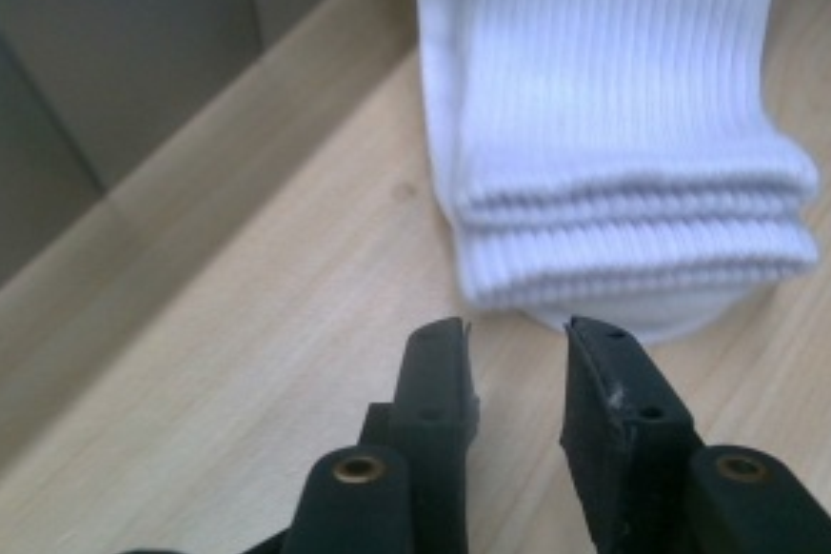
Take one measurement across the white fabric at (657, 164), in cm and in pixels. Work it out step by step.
True size ~ 8.1 cm
Edges: (432, 164), (812, 164)
Size in pixels = 812 - 432 = 380 px
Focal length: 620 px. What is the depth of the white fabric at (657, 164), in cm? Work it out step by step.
Distance = focal length * true size / size in pixels = 620 * 8.1 / 380 = 13.2 cm
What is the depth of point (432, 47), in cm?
15.0
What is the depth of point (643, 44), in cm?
14.5
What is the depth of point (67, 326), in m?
0.136
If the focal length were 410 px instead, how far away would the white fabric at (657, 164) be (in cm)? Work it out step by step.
Distance = focal length * true size / size in pixels = 410 * 8.1 / 380 = 8.7 cm
